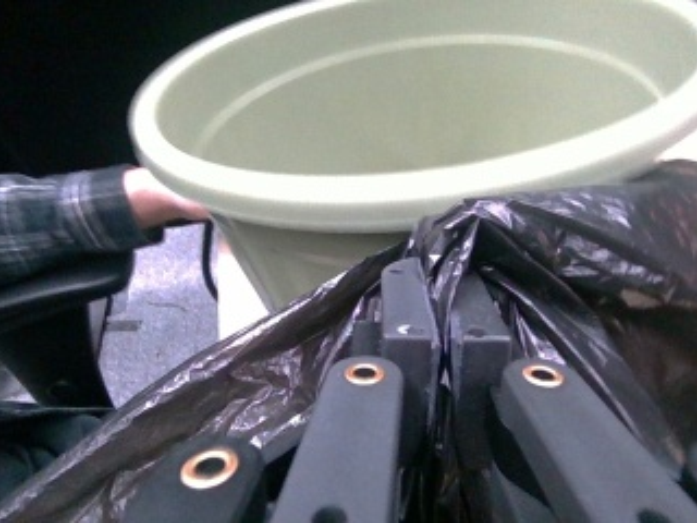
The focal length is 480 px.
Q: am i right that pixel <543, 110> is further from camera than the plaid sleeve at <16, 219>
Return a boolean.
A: False
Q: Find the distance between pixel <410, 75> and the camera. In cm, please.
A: 28.9 cm
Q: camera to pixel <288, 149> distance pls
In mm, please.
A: 279 mm
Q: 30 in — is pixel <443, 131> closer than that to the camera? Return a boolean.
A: True
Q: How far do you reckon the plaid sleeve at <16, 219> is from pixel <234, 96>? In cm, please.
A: 26.4 cm
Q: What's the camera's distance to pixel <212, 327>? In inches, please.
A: 52.1 in
